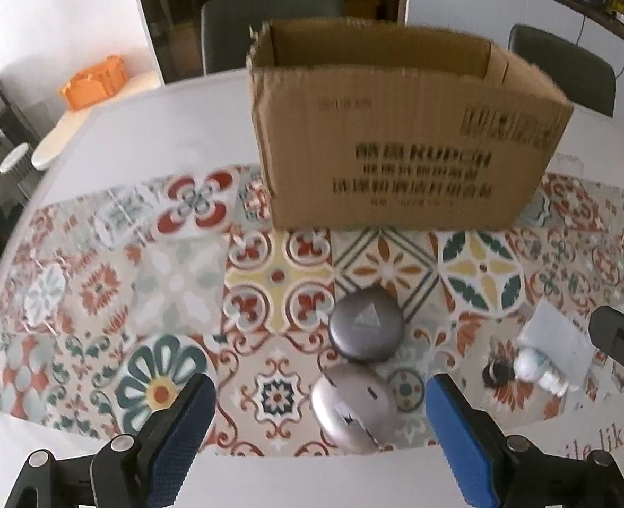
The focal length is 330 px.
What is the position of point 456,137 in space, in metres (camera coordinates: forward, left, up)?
(0.194, -0.095, 0.080)

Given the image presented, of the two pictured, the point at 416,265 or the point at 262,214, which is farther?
the point at 262,214

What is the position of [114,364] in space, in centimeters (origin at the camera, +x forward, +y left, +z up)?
(22.4, 16.5, -8.6)

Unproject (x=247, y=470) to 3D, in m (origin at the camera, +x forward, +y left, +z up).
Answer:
(0.179, 0.045, -0.142)

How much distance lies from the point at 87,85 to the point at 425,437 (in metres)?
1.600

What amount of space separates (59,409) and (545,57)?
3.124 feet

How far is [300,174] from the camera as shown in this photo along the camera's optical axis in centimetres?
22.5

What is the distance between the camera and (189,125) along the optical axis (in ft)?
1.365

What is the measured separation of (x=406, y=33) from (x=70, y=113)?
5.062ft

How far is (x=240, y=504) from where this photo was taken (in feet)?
0.541

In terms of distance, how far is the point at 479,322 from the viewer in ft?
0.764

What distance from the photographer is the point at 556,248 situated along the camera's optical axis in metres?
0.271

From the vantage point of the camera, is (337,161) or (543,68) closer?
(337,161)

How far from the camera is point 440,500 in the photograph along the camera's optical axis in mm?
159

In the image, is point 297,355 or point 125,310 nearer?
point 297,355

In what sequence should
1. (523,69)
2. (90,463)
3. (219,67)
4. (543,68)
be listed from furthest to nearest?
1. (219,67)
2. (543,68)
3. (523,69)
4. (90,463)

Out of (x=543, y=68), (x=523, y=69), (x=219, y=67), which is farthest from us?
(x=219, y=67)

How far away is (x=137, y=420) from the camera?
0.649 ft

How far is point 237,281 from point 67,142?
3.994 ft

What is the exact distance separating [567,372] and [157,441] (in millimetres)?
267

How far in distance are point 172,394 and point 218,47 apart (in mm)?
821

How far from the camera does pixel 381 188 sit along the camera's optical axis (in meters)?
0.238

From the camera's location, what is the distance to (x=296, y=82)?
16.7 cm
